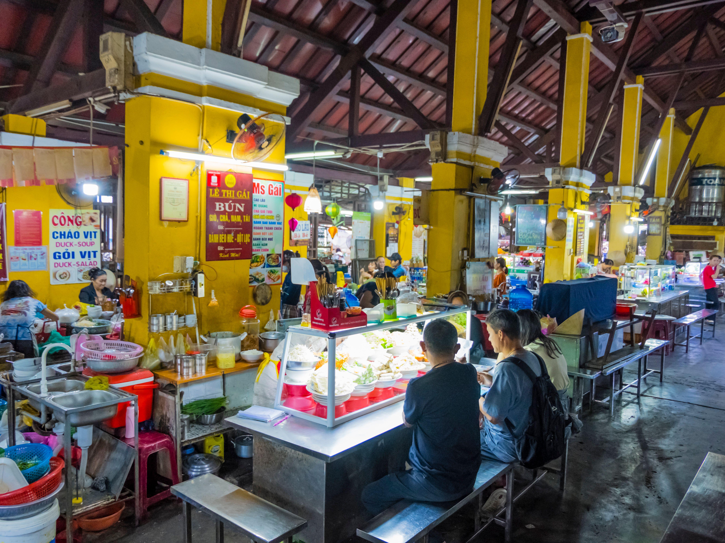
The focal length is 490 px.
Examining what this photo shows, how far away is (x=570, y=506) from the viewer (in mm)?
4282

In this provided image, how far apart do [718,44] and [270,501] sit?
65.5ft

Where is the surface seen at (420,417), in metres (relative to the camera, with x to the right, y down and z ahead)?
(0.35, 0.90, 3.02)

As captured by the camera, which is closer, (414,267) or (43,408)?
(43,408)

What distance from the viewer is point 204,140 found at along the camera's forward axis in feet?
16.2

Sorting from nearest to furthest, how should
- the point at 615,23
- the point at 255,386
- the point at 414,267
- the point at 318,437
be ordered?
the point at 318,437
the point at 255,386
the point at 615,23
the point at 414,267

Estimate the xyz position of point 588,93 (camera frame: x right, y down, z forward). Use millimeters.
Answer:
(7274, -5755, 15793)

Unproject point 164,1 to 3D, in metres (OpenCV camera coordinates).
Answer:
(-2.95, -4.02, 7.27)

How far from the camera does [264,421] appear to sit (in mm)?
3397

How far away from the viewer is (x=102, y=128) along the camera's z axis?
842 centimetres

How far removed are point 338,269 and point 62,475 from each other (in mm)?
8556

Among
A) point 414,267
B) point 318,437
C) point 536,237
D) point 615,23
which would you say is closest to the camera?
point 318,437

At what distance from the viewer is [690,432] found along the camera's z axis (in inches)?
231

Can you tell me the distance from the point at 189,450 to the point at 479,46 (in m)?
6.88

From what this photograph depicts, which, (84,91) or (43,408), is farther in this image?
(84,91)

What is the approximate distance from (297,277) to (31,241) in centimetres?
624

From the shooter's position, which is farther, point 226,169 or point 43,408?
point 226,169

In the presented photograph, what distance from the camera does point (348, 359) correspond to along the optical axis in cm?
390

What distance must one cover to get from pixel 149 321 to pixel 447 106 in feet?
17.6

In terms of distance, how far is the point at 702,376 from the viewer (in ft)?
27.2

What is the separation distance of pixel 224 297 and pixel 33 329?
247 centimetres

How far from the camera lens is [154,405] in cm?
449

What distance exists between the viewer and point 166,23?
769 cm
